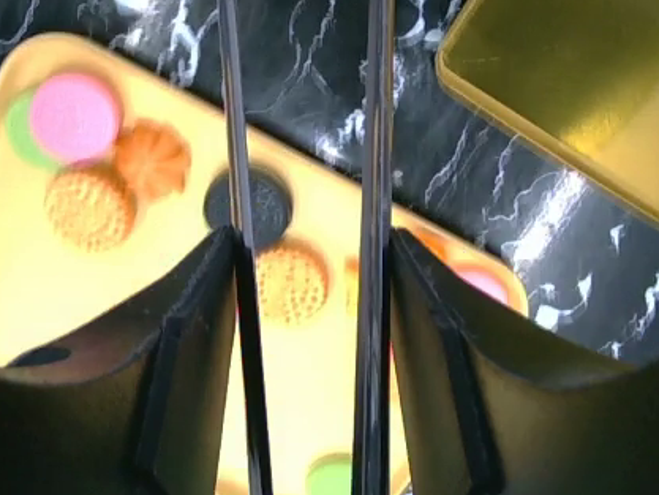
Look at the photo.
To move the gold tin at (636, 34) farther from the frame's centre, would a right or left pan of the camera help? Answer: left
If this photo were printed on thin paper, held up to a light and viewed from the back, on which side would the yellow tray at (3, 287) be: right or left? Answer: right
